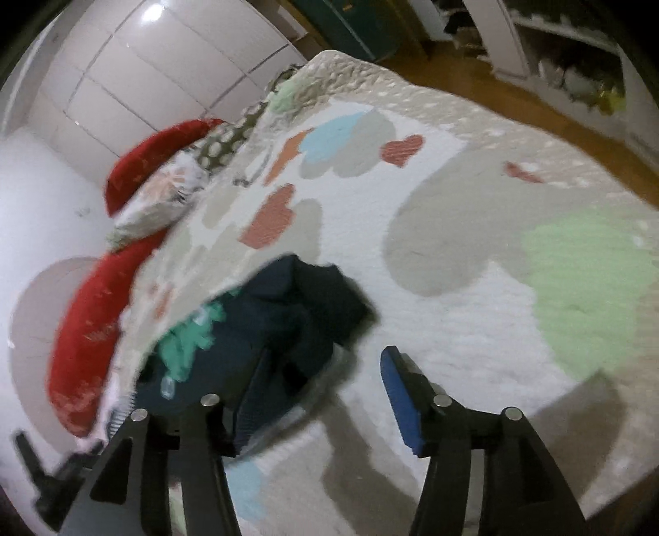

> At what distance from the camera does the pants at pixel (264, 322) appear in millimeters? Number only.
138
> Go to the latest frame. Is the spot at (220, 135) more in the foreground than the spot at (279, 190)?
no
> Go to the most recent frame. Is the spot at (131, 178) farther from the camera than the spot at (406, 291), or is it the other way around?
spot at (131, 178)
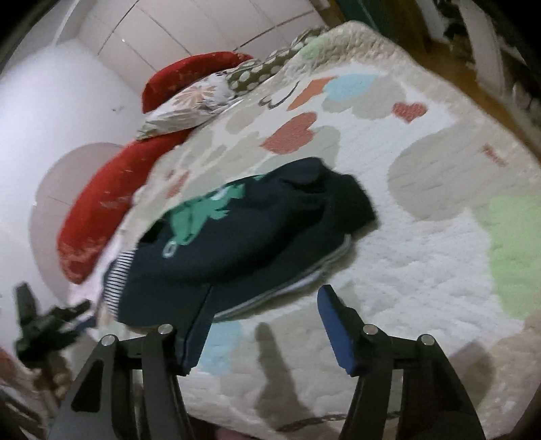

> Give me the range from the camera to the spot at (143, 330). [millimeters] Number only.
240
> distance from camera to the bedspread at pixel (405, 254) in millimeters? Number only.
112
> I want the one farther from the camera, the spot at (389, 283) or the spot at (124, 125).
spot at (124, 125)
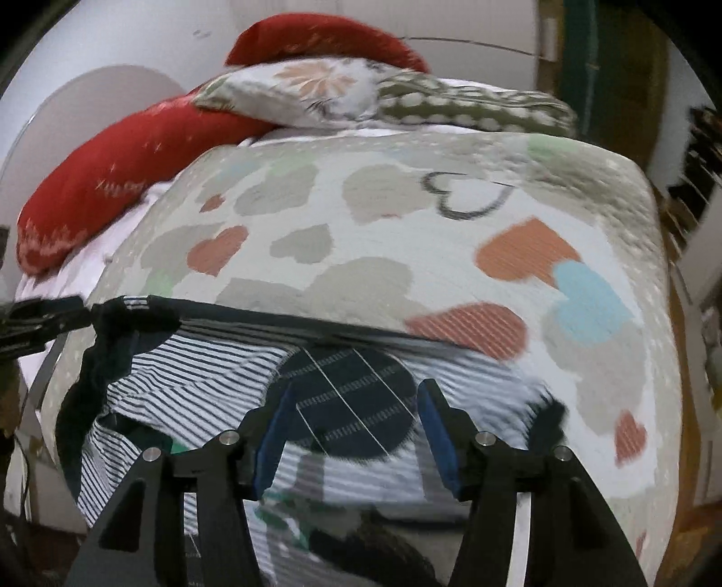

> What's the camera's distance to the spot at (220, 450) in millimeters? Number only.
69
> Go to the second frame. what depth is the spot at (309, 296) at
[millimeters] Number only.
139
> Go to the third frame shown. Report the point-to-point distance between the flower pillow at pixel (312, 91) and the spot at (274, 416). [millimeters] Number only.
620
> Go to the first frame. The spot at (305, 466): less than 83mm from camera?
no
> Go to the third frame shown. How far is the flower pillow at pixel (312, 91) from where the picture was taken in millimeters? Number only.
447
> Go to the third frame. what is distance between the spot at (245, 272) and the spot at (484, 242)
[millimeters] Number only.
241
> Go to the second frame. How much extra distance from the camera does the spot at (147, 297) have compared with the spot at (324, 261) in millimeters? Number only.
93
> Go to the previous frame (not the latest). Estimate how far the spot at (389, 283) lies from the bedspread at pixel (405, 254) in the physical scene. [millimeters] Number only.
22
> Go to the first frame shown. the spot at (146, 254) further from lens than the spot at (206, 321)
yes
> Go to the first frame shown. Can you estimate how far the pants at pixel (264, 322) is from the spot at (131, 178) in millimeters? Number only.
889
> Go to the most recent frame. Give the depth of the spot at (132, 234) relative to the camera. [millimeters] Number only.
377
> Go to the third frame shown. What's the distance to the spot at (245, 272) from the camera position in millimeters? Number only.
269
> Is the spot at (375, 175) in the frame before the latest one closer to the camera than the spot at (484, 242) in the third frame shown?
yes
